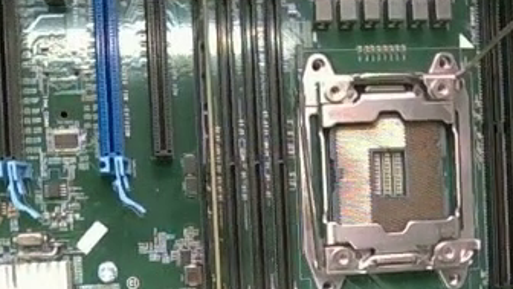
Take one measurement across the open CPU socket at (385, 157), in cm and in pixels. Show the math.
True span ≈ 8.4 cm
Endpoints: (381, 76), (393, 273)
Apparent span = √((393 − 381)² + (273 − 76)²) = 197 px
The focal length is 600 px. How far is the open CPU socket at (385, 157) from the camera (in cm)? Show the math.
Depth = focal length × true span ÷ apparent span = 600 × 8.4 ÷ 197 = 25.6 cm
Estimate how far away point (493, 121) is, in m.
0.26
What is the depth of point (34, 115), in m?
0.25
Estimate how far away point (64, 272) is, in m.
0.24
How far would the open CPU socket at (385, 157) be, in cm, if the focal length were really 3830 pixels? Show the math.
Depth = focal length × true span ÷ apparent span = 3830 × 8.4 ÷ 197 = 163.3 cm
